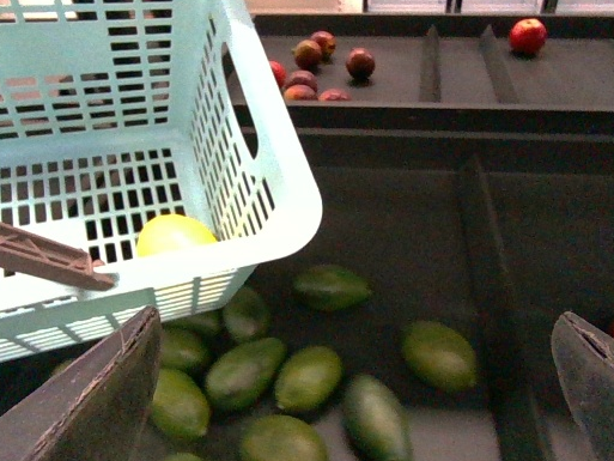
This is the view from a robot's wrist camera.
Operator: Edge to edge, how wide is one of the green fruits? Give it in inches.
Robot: about 3 inches
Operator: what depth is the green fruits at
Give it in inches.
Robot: about 18 inches
